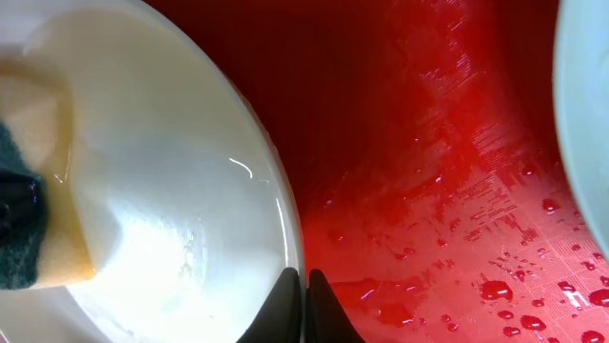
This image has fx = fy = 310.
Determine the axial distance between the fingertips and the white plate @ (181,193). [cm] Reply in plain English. The fingertips would draw even with the white plate @ (181,193) after a forward move of 3.6 centimetres.
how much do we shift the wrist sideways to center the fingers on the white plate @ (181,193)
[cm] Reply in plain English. The lateral shift required before the jaws line up with the white plate @ (181,193) is 4.8 centimetres left.
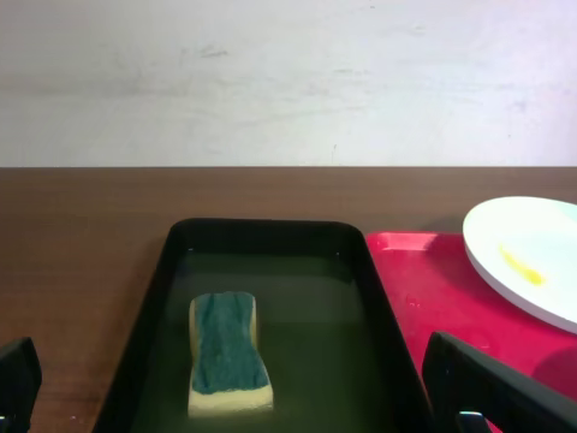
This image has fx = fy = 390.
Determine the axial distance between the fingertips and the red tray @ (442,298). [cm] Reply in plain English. The fingertips would draw even with the red tray @ (442,298) after a forward move of 21.3 centimetres.
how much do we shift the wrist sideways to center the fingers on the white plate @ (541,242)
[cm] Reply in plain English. The lateral shift required before the jaws line up with the white plate @ (541,242) is 31.6 centimetres right.
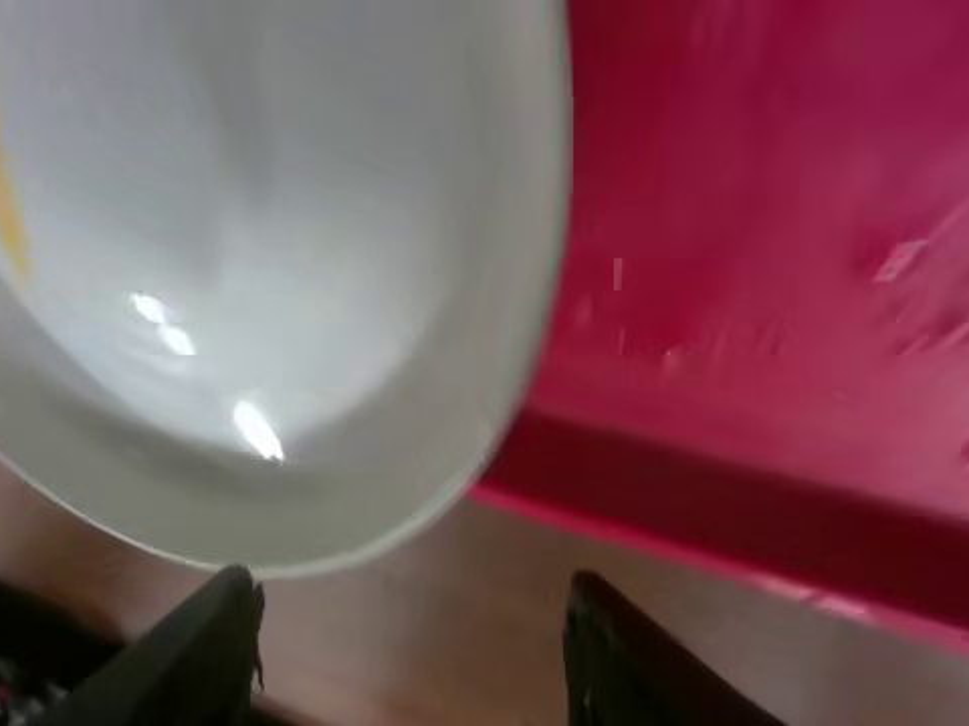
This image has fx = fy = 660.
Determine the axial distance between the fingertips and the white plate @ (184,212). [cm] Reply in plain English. The fingertips would draw even with the white plate @ (184,212) after a forward move of 6.8 centimetres.
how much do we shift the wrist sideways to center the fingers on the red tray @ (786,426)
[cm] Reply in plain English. The lateral shift required before the jaws line up with the red tray @ (786,426) is 6.7 centimetres right.
